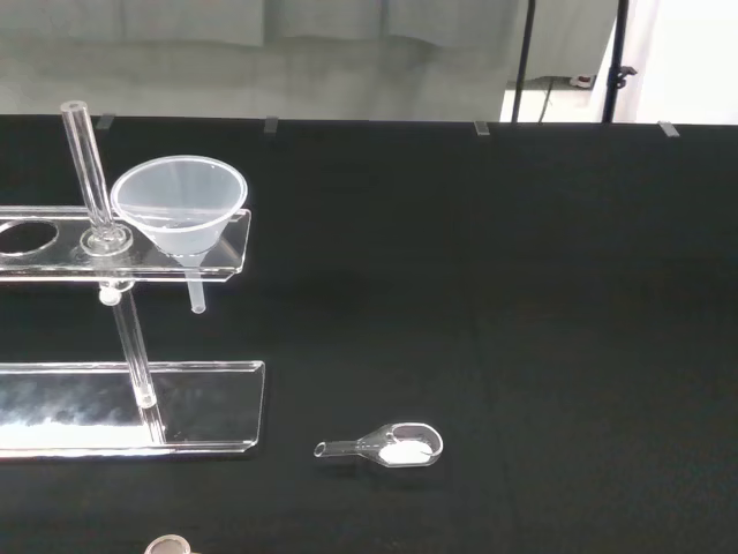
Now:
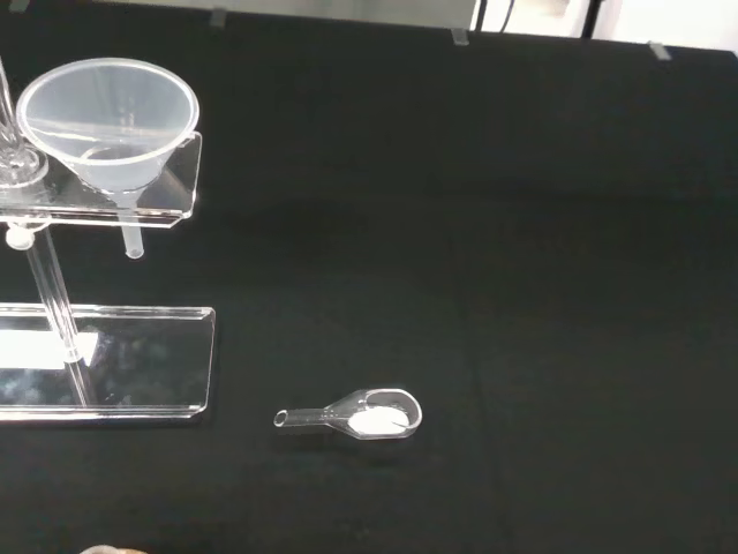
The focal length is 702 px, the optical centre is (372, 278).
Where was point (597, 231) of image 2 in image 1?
[607, 288]
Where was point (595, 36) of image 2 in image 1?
[616, 120]
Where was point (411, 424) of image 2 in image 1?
[434, 452]
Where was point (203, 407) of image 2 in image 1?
[255, 442]
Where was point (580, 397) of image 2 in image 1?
[589, 431]
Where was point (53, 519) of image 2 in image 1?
[130, 533]
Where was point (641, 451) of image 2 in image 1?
[646, 477]
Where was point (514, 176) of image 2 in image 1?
[530, 243]
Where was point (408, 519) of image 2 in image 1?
[431, 535]
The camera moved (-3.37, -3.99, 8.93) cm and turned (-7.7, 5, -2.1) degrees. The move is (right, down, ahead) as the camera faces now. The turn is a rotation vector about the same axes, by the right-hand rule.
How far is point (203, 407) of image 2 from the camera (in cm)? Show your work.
In image 1: (255, 442)
Lens distortion: small
Corrected for the turn = (255, 442) rotated by (7.7, -5, 2.1) degrees = (190, 342)
Parallax in y = 342 - 407 = -65 px
Pixels from centre = 342 - 278 = 64 px
Depth = (focal length * move down - pixels from centre * move ahead) / parallax = (702 * (-3.99) - 64 * 8.93) / (-65) = (-2800.98 - 571.52) / (-65) = -3372.5 / (-65) = 51.9 cm
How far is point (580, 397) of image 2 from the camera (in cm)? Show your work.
In image 1: (589, 431)
Lens distortion: small
Corrected for the turn = (589, 431) rotated by (7.7, -5, 2.1) degrees = (516, 338)
Parallax in x = 516 - 580 = -64 px
Pixels from centre = 516 - 372 = 144 px
Depth = (focal length * move right - pixels from centre * move ahead) / parallax = (702 * (-3.37) - 144 * 8.93) / (-64) = (-2365.74 - 1285.92) / (-64) = -3651.66 / (-64) = 57.1 cm
